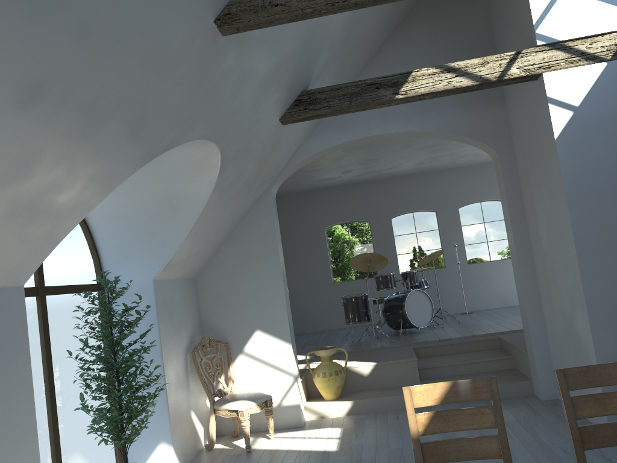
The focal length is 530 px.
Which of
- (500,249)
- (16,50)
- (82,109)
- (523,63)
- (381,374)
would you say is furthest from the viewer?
(500,249)

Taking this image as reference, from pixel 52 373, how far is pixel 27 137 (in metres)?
2.46

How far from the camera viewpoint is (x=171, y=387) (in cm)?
509

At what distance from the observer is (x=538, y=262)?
18.4 ft

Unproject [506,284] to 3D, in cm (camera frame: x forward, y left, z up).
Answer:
(1072, -397, -107)

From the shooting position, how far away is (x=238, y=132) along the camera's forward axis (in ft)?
14.3

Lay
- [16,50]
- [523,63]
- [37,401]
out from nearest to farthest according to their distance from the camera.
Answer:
[16,50] → [37,401] → [523,63]

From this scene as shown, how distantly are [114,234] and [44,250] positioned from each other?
1909 millimetres

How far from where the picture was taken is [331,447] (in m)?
5.10

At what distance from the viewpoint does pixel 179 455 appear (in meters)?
5.05

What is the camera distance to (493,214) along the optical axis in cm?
1095

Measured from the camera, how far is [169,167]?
446cm

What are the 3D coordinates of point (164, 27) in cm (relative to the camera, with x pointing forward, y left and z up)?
(266, 71, 101)

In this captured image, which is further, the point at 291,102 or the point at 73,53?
the point at 291,102

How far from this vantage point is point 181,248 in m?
5.10

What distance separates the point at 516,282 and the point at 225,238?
331cm

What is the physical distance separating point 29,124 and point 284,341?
4184 mm

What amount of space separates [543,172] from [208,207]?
315 centimetres

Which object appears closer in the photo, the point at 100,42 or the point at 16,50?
the point at 16,50

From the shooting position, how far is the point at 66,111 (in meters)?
2.48

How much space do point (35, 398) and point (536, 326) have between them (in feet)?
15.7

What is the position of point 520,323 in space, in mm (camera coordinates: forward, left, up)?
(8001, -3180, -1376)
